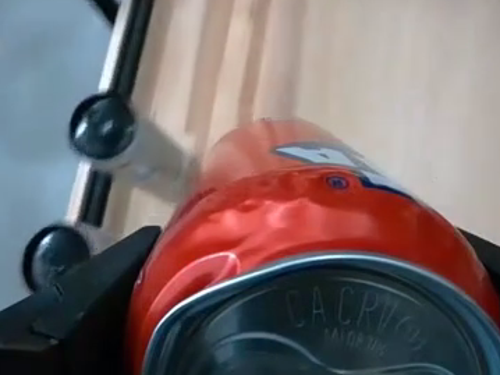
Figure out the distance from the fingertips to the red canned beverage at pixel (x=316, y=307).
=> Approx. 1.8 in.
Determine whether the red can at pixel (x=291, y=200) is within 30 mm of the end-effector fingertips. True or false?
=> False.
